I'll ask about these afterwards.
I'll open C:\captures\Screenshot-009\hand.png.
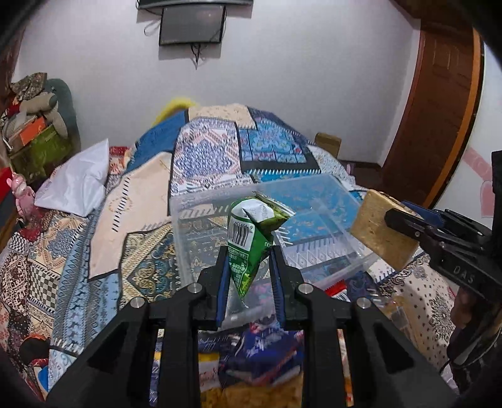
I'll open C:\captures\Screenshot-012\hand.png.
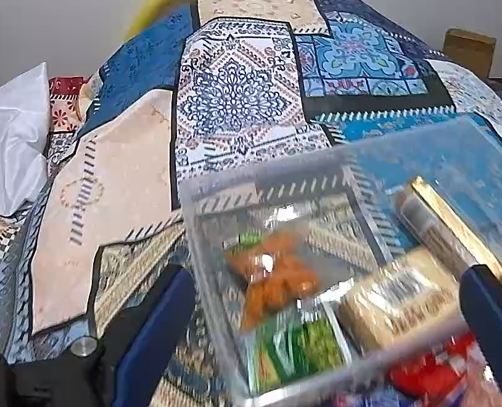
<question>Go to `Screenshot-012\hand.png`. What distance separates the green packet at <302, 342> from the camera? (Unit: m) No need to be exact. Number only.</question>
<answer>0.22</answer>
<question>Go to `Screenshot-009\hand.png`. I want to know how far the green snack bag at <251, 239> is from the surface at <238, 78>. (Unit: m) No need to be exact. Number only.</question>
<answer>1.34</answer>
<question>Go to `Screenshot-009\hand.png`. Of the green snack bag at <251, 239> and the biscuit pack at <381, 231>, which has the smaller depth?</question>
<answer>green snack bag</answer>
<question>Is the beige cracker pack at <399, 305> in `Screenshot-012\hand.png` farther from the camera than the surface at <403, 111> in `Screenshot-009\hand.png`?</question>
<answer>No</answer>
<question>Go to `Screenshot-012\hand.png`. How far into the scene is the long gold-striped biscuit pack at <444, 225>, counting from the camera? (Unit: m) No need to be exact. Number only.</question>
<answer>0.26</answer>
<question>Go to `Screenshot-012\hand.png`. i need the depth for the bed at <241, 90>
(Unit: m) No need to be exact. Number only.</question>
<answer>0.49</answer>
